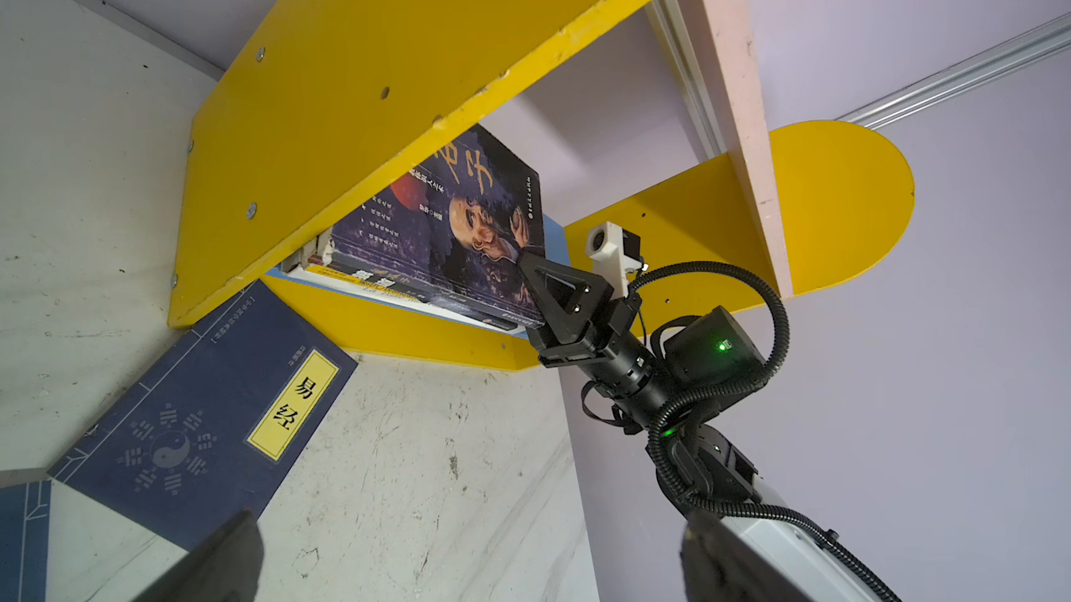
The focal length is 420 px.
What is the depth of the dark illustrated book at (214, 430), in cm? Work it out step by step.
True span ≈ 13.2 cm
Endpoints: (151, 369), (276, 489)
Span in the image = sqrt((276 - 151)^2 + (489 - 369)^2) = 173 px
Depth = focal length * true span / span in the image = 420 * 13.2 / 173 = 32.0 cm
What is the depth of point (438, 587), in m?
0.47
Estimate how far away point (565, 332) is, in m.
0.36
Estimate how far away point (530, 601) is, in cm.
58.8
